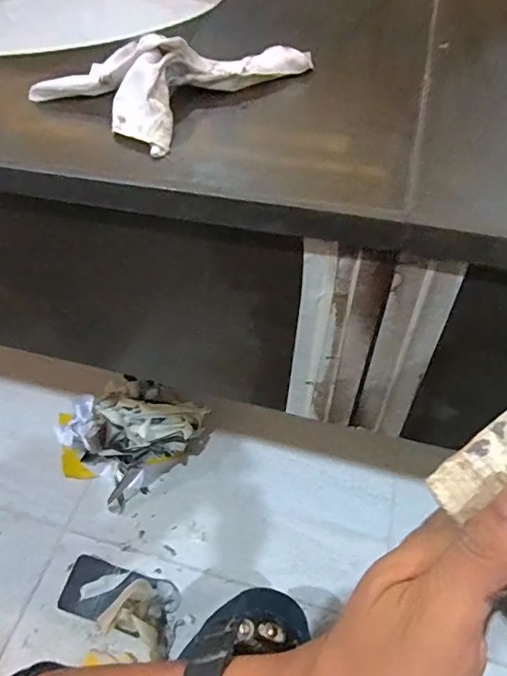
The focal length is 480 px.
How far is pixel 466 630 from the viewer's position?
15.7cm

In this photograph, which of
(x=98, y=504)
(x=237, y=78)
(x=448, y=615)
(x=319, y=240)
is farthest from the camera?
(x=98, y=504)

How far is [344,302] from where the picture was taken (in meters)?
0.28

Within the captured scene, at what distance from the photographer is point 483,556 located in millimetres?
159

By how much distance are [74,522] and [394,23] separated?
942mm

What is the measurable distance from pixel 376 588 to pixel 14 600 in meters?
0.91

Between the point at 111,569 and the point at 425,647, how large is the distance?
83.4 centimetres

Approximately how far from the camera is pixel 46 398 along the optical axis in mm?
1098

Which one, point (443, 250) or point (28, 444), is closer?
point (443, 250)

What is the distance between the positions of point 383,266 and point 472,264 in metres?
0.04

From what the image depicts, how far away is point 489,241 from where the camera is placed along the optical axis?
215 millimetres

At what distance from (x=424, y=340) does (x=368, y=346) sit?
3.4cm

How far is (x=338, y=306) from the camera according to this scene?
279mm

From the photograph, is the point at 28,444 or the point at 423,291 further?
the point at 28,444

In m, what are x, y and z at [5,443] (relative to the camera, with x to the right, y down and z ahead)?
(-0.550, 0.235, 1.054)

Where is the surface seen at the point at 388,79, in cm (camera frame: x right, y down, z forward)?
(9.1, -17.4, 31.9)

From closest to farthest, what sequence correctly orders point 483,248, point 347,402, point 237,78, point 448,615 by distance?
point 448,615
point 483,248
point 237,78
point 347,402

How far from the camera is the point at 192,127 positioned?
288 mm

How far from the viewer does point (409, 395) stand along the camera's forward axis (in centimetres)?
32.2

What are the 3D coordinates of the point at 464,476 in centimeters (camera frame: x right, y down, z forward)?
(8.0, 5.3, 18.1)

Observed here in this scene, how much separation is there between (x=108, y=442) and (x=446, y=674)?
869 millimetres

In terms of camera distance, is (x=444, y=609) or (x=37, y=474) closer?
(x=444, y=609)

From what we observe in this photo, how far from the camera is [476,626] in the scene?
158 millimetres
